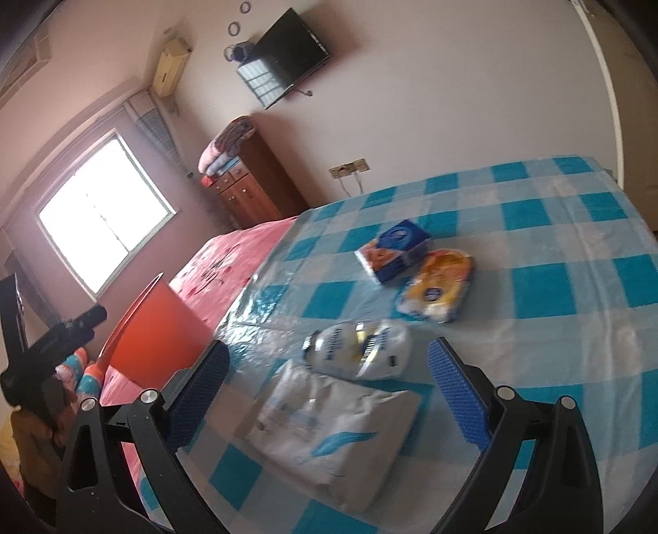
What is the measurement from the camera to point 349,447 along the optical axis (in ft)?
0.43

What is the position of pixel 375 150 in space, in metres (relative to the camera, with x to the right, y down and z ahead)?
(0.281, -0.775, 1.475)

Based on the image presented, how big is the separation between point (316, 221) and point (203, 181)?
2.42 metres

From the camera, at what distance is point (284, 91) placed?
52.35 inches

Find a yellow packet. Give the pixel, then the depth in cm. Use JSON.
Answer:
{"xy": [440, 288], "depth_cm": 20.3}

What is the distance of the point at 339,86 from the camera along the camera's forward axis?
1.21 metres

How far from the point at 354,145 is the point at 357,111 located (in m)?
0.26

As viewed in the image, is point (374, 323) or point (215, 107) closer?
point (374, 323)

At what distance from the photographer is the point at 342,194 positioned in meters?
1.96

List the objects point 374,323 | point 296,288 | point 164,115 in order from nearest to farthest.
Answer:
point 374,323 < point 296,288 < point 164,115

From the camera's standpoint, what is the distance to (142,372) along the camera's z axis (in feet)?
0.96

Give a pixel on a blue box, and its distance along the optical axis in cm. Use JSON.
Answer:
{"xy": [395, 250], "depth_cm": 25.4}

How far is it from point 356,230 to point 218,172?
2.26 metres

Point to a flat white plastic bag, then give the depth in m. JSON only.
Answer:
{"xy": [337, 427], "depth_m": 0.150}

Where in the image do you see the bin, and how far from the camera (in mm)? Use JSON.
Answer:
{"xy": [157, 337], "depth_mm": 313}

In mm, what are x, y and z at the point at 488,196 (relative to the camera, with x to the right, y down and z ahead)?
(202, -97, 271)

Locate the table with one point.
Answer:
(555, 288)

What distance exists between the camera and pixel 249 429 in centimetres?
20.4

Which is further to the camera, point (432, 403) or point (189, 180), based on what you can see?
point (189, 180)

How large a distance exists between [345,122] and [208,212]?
2006mm

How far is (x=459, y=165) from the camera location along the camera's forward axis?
1.22m

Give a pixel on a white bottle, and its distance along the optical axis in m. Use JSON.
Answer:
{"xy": [361, 348], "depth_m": 0.200}

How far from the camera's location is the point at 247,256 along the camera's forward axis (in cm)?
91.6
